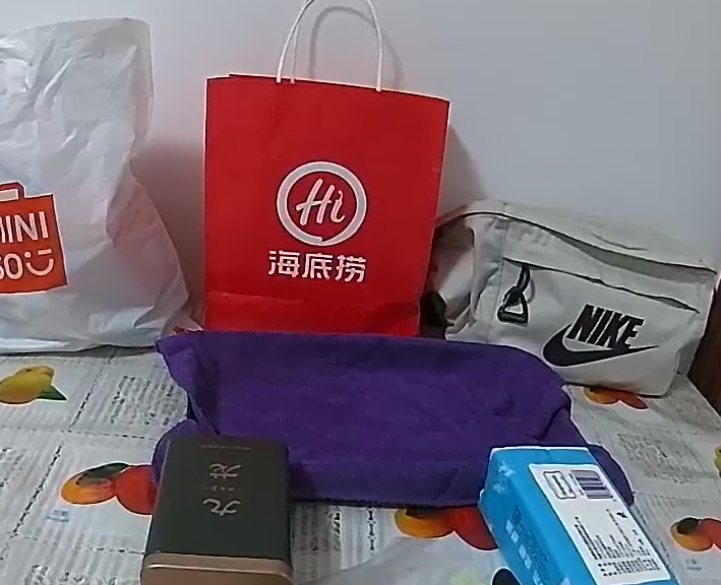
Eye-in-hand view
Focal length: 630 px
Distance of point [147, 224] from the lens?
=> 57.8 cm
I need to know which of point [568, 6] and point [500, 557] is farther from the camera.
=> Point [568, 6]
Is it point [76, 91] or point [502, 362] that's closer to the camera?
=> Point [76, 91]
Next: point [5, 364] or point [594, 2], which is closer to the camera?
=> Point [5, 364]
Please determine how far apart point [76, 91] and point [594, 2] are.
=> 59.3 cm
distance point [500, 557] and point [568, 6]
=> 63.2 cm
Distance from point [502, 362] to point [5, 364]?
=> 50.6 cm
